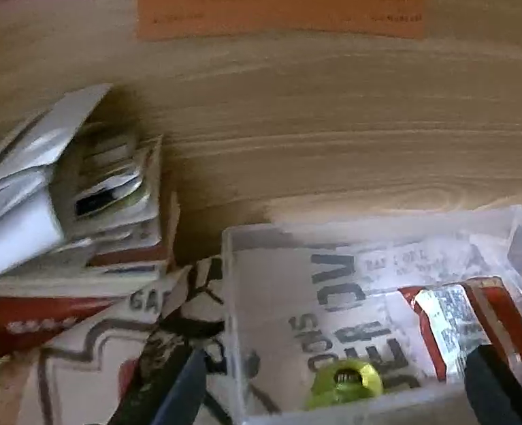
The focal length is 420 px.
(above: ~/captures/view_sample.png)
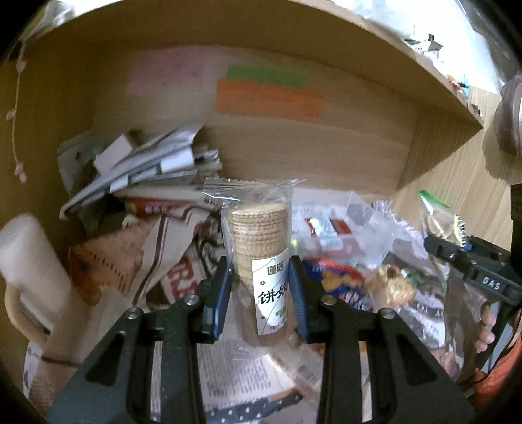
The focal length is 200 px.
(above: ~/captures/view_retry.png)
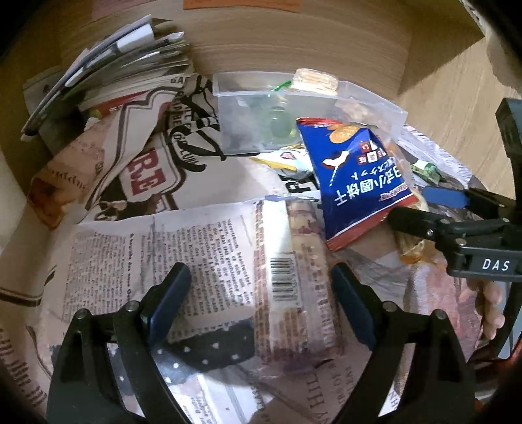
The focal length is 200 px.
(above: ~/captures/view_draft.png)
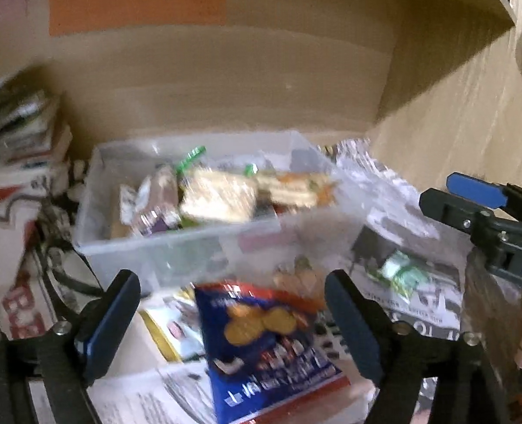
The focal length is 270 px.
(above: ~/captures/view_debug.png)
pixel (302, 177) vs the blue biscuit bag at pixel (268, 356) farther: pixel (302, 177)
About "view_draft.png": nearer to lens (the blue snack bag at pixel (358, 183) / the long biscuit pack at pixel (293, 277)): long biscuit pack
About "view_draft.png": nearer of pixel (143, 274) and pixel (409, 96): pixel (143, 274)
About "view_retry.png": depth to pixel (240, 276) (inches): 4.2
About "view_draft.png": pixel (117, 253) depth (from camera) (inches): 4.7
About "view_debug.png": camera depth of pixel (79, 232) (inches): 6.1
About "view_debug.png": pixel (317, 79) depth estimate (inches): 14.4
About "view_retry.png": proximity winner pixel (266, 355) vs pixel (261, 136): pixel (266, 355)
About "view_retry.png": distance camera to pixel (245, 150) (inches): 14.9
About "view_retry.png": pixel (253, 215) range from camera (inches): 3.8
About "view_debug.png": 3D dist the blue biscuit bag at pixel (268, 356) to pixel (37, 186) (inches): 9.1
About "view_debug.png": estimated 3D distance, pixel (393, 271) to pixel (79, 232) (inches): 11.2
